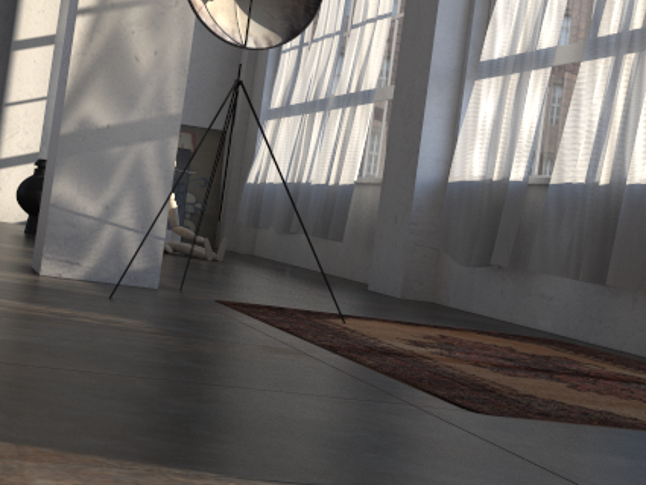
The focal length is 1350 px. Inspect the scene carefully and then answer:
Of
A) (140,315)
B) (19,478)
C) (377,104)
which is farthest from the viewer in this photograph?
(377,104)

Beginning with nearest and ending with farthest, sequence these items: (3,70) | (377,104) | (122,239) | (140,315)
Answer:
(140,315) → (122,239) → (377,104) → (3,70)

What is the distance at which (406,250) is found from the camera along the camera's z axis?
9240 mm

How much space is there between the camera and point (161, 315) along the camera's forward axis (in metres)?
5.10

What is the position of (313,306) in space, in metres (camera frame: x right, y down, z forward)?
(-0.05, 0.33, 7.00)

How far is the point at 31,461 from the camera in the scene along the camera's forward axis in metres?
2.06

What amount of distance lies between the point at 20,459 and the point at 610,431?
6.03 feet

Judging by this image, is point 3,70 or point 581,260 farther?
point 3,70

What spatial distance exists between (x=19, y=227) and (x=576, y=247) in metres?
7.95

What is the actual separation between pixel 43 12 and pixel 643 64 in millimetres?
9491

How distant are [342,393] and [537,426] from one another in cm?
49

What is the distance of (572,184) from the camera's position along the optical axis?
23.2 feet

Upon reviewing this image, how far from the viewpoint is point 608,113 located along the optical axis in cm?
694

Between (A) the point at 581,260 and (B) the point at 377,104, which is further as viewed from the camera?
(B) the point at 377,104

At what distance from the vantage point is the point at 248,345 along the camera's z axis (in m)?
4.38

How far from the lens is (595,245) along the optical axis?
6689 mm

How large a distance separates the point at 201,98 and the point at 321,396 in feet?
41.3

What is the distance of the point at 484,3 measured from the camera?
9228 millimetres

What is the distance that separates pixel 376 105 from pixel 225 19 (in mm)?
5605

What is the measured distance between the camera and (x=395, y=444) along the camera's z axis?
8.98 ft

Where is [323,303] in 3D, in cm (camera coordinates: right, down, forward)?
(0, 33, 739)

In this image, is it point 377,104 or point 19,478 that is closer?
point 19,478

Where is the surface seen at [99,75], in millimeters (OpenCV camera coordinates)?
(-1099, -822, 6542)
